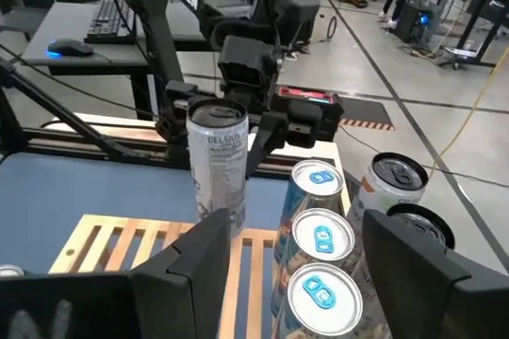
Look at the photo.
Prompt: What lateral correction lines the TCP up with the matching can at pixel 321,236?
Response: 27 mm right

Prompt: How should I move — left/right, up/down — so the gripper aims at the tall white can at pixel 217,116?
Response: 64 mm left / 4 mm up

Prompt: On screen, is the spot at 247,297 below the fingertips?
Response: Yes

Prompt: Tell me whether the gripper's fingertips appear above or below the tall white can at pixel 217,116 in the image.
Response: Below

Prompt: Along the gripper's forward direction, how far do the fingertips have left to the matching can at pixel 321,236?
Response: 113 mm

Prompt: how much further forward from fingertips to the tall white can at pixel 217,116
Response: 183 mm

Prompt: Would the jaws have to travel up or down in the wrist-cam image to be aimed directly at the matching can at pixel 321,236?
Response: Down

